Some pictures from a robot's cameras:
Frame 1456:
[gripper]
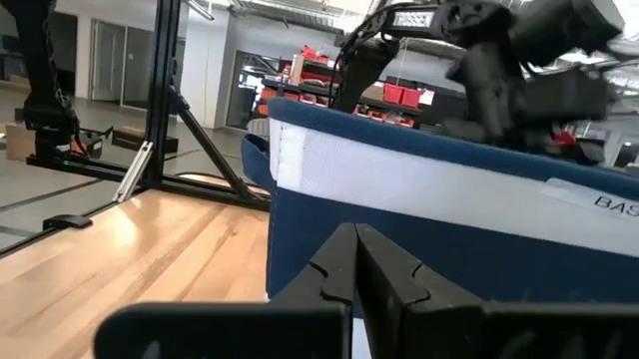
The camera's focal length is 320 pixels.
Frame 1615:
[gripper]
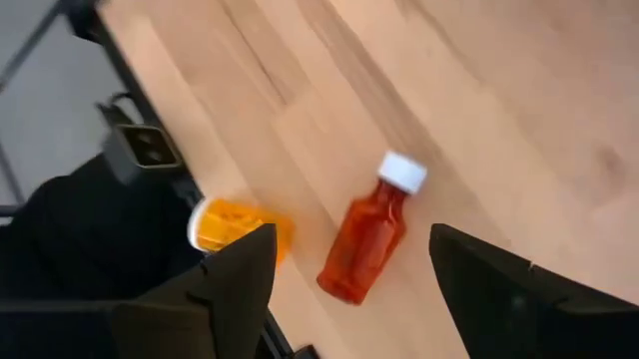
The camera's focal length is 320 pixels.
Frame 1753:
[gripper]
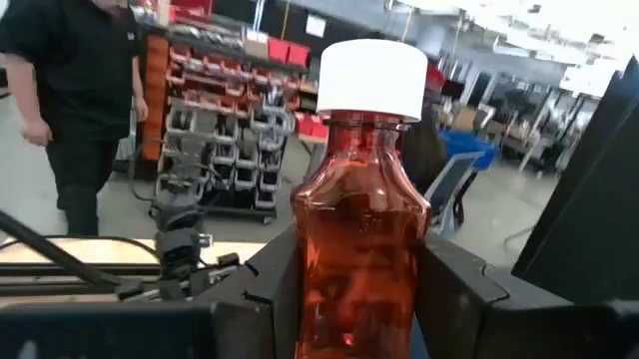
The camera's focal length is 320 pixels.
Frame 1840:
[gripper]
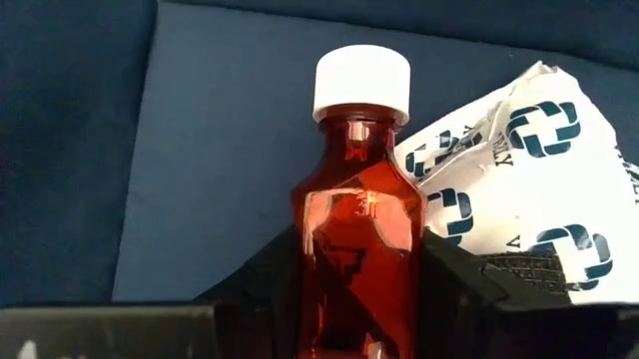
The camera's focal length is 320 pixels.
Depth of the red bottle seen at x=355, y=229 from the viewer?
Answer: 78 millimeters
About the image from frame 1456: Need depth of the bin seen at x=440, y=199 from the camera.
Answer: 143 millimeters
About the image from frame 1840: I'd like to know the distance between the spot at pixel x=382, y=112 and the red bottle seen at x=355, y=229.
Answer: 31 millimeters
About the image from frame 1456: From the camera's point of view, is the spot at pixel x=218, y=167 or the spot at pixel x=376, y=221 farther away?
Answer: The spot at pixel x=218, y=167
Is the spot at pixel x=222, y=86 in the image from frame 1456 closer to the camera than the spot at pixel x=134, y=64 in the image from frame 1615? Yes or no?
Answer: No
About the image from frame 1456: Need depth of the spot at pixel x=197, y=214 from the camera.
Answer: 657 millimeters
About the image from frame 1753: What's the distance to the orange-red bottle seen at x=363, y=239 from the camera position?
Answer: 77 millimeters
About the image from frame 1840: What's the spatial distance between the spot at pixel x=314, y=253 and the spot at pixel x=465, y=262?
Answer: 35 millimeters
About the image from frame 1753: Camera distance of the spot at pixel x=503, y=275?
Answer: 69 millimeters
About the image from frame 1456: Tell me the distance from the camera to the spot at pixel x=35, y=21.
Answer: 611 millimeters
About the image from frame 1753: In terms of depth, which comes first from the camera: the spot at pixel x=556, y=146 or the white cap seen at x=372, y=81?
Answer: The white cap seen at x=372, y=81
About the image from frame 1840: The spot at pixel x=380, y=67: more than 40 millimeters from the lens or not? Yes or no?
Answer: Yes
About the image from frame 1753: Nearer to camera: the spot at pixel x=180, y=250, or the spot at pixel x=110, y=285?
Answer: The spot at pixel x=180, y=250
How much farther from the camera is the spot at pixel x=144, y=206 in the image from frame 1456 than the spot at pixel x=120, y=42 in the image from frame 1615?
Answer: 314 millimeters
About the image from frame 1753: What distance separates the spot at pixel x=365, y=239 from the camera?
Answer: 77 millimeters
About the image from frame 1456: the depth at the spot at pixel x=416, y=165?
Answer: 138 millimeters
